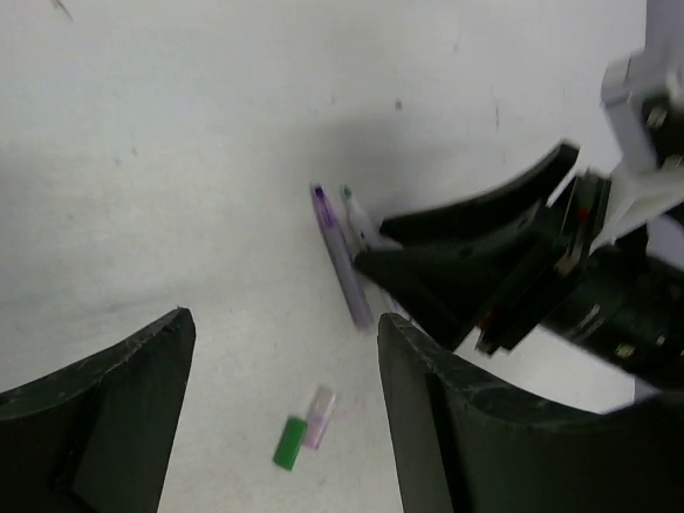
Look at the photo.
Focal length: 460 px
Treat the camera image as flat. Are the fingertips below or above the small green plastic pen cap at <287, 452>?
In the camera image, the fingertips are above the small green plastic pen cap at <287, 452>.
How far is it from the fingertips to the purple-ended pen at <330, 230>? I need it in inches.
About 5.7 inches straight-line.
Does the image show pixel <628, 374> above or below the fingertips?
Pixel <628, 374> appears below the fingertips in the image.
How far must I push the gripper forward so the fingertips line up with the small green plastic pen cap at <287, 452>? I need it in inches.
0.5 inches more.
